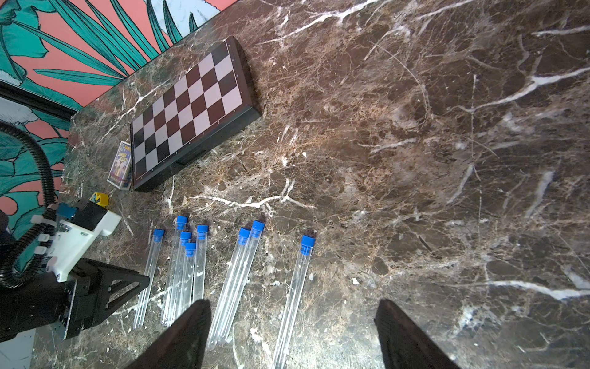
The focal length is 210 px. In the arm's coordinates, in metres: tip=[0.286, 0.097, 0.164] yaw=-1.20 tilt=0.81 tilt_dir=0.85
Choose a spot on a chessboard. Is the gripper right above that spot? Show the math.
Chessboard: at (203, 110)
Spot straight below the gripper: (353, 270)
Gap right in the picture ≈ -0.216 m
Gap up in the picture ≈ 0.221 m
Picture right, in the arm's axes = (cos(yaw), sin(yaw)) = (cos(-1.20), sin(-1.20)) = (0.362, -0.932)
Picture up, in the arm's axes = (-sin(yaw), cos(yaw)) = (0.932, 0.362)
Move = gap right × picture right + gap up × picture up = -0.216 × (0.362, -0.932) + 0.221 × (0.932, 0.362) = (0.128, 0.281) m
New position = tip + move = (0.286, 0.097) + (0.128, 0.281) = (0.414, 0.378) m
Length of the move = √(0.128² + 0.281²) = 0.309 m
Lined up (within 0.02 m)? 0.309 ≥ 0.02, so no
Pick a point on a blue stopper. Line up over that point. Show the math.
Blue stopper: at (308, 241)
Spot straight below the gripper: (353, 270)
Gap right in the picture ≈ -0.049 m
Gap up in the picture ≈ 0.029 m
Picture right, in the arm's axes = (cos(yaw), sin(yaw)) = (cos(-1.20), sin(-1.20)) = (0.362, -0.932)
Picture up, in the arm's axes = (-sin(yaw), cos(yaw)) = (0.932, 0.362)
Move = gap right × picture right + gap up × picture up = -0.049 × (0.362, -0.932) + 0.029 × (0.932, 0.362) = (0.009, 0.056) m
New position = tip + move = (0.286, 0.097) + (0.009, 0.056) = (0.295, 0.153) m
Length of the move = √(0.009² + 0.056²) = 0.057 m
Lined up before the move (within 0.02 m)? 0.057 ≥ 0.02, so no
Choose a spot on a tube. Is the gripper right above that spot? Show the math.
Tube: at (158, 232)
Spot straight below the gripper: (353, 270)
Gap right in the picture ≈ -0.335 m
Gap up in the picture ≈ 0.043 m
Picture right, in the arm's axes = (cos(yaw), sin(yaw)) = (cos(-1.20), sin(-1.20)) = (0.362, -0.932)
Picture up, in the arm's axes = (-sin(yaw), cos(yaw)) = (0.932, 0.362)
Move = gap right × picture right + gap up × picture up = -0.335 × (0.362, -0.932) + 0.043 × (0.932, 0.362) = (-0.081, 0.328) m
New position = tip + move = (0.286, 0.097) + (-0.081, 0.328) = (0.205, 0.425) m
Length of the move = √((-0.081)² + 0.328²) = 0.338 m
Lined up (within 0.02 m)? 0.338 ≥ 0.02, so no
